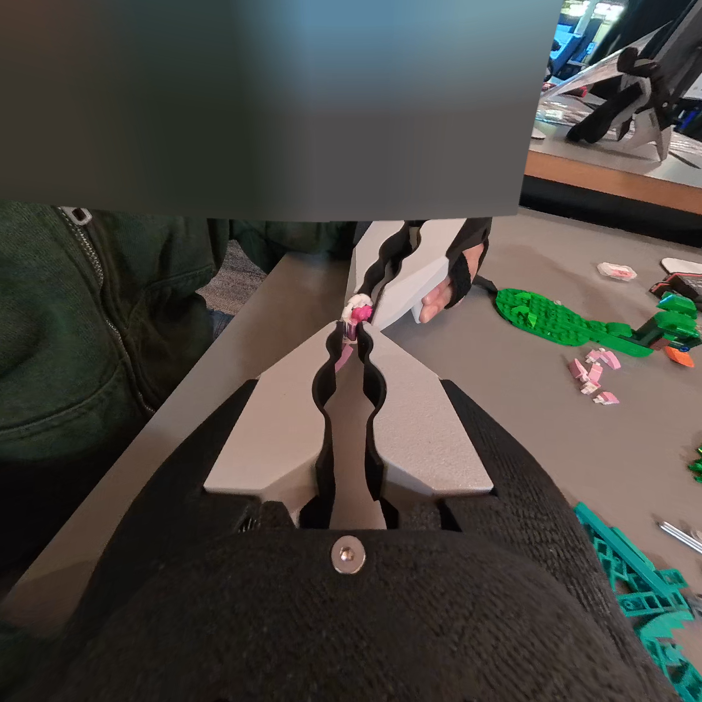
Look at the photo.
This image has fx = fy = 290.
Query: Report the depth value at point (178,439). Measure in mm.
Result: 181 millimetres
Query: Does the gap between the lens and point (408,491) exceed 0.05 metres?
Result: yep
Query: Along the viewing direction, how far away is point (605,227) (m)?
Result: 0.486 metres
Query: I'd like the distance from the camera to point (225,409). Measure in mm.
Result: 85 millimetres
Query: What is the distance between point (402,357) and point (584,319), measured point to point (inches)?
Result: 12.2 inches
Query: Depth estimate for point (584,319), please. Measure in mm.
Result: 313 millimetres
